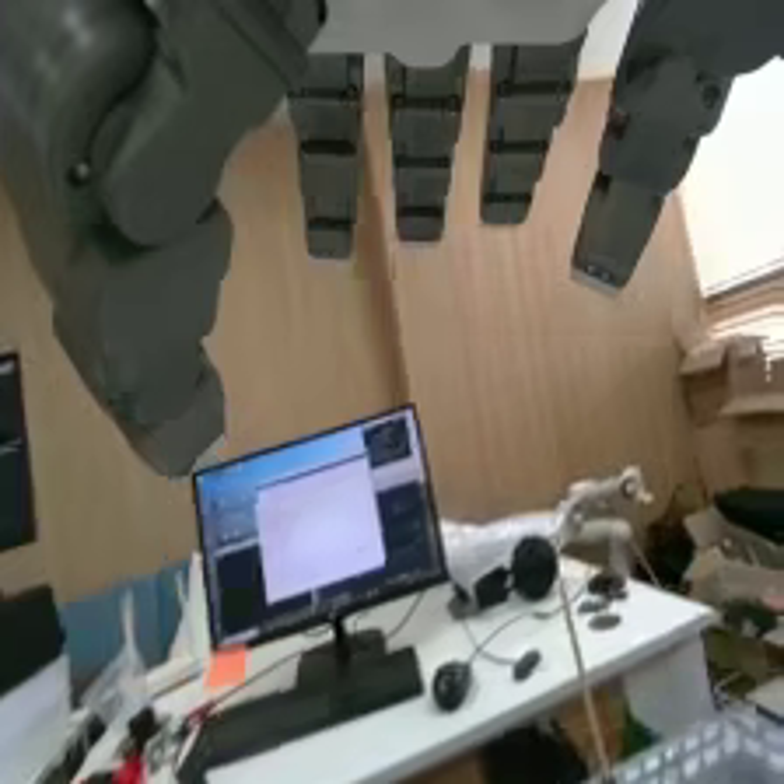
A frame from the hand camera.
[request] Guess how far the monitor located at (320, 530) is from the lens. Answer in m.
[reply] 1.091 metres
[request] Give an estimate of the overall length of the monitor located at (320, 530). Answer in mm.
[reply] 517 millimetres
